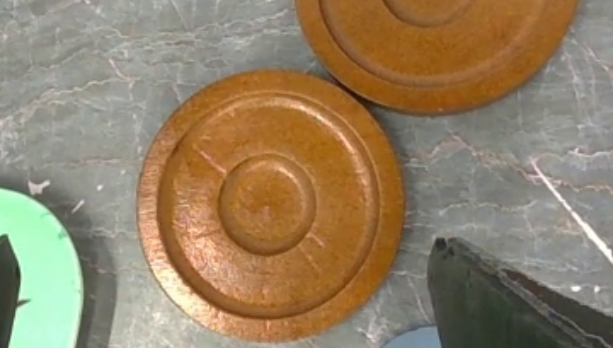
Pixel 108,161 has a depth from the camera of 32 cm.
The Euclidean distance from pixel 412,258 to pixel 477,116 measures 6 cm.
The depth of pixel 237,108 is 30 cm.
